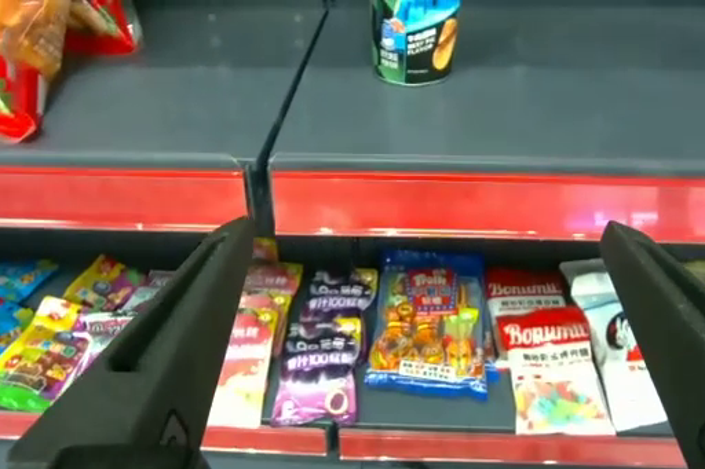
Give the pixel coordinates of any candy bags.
<426, 323>
